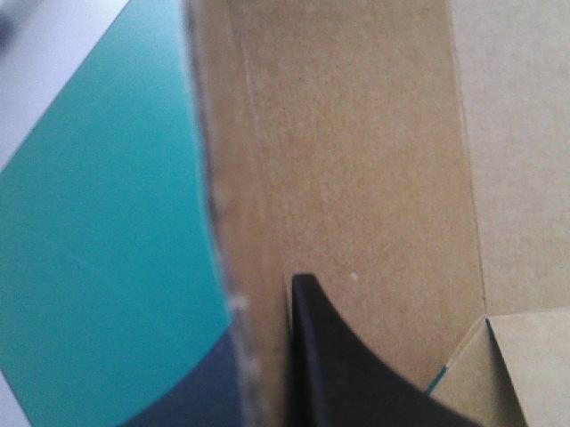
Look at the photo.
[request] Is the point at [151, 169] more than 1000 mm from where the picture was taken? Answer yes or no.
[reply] No.
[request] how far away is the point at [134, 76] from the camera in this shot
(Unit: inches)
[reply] Depth: 18.8 in.
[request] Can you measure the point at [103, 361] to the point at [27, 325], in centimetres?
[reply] Straight line: 11.4 cm.
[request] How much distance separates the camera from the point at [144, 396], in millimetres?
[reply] Approximately 418 mm.
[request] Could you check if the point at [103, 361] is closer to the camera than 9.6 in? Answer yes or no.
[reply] No.
